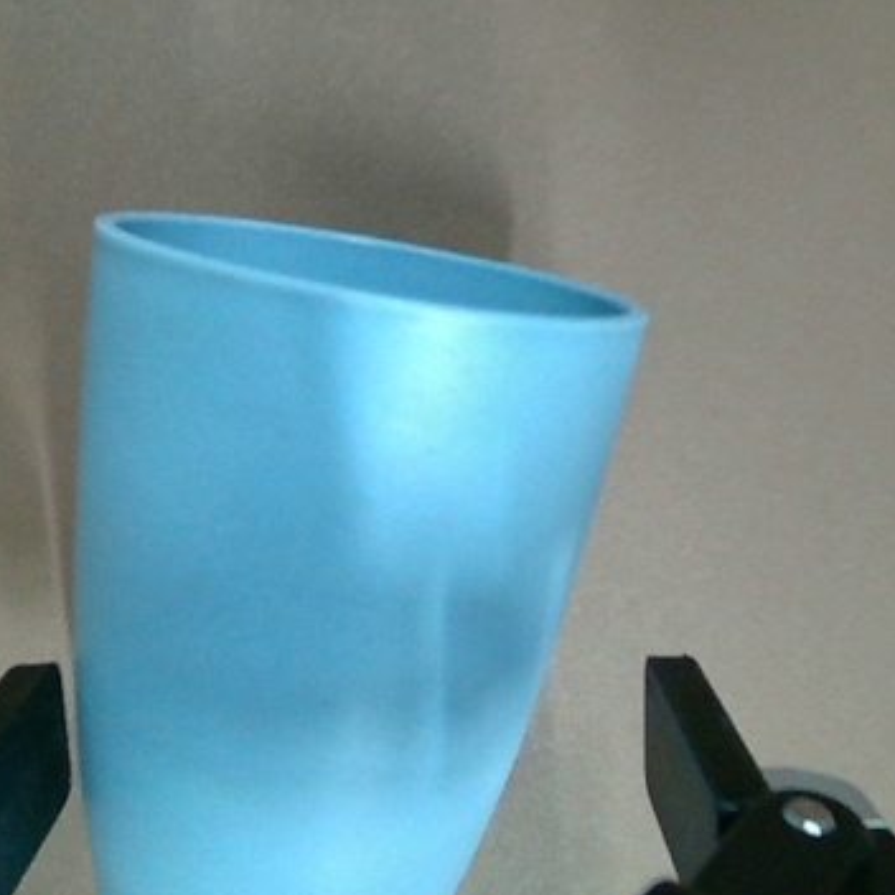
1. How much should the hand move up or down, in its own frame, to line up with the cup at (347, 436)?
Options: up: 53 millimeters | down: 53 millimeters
up: 53 millimeters
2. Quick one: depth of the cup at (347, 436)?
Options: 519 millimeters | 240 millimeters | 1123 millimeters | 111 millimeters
111 millimeters
